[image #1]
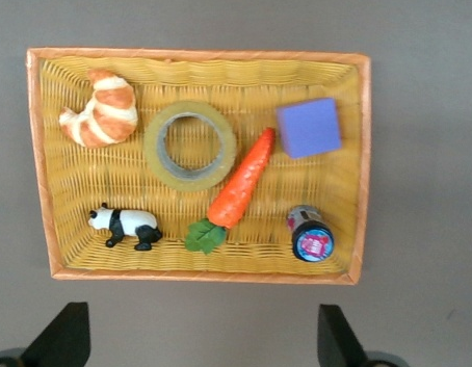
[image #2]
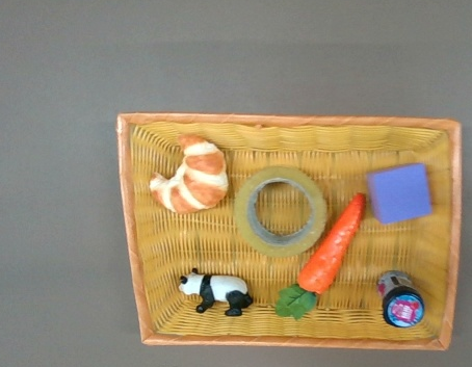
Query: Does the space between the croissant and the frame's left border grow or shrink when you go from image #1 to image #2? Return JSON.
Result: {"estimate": "grow"}
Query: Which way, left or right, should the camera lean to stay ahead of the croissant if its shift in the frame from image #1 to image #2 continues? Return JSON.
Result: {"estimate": "right"}
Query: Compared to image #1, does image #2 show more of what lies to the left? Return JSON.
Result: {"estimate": "yes"}
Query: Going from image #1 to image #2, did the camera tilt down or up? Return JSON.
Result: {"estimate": "up"}
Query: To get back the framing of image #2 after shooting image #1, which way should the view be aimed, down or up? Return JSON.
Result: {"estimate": "up"}
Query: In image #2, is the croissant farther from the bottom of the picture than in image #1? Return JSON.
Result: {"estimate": "no"}
